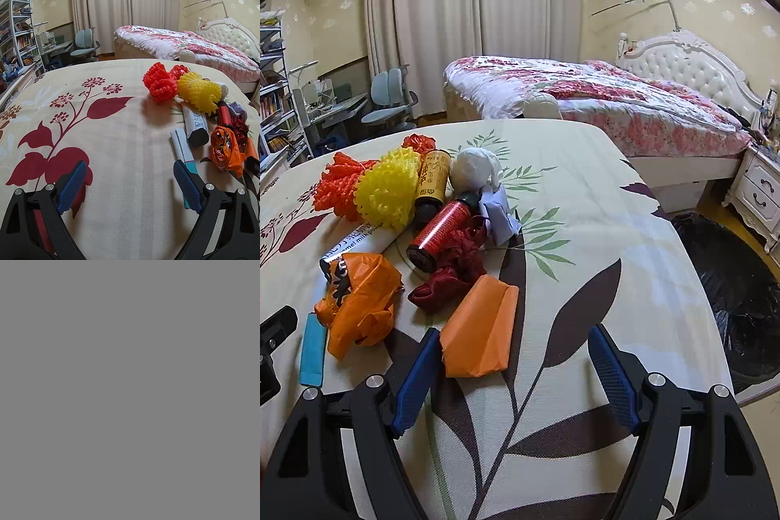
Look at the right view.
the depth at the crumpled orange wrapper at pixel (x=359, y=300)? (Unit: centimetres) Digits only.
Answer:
11
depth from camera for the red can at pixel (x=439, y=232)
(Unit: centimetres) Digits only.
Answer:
15
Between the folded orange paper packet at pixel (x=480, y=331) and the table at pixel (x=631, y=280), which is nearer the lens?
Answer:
folded orange paper packet
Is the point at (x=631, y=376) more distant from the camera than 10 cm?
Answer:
no
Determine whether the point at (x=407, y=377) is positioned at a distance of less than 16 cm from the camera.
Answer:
yes
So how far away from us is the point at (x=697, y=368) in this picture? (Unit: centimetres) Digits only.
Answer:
12
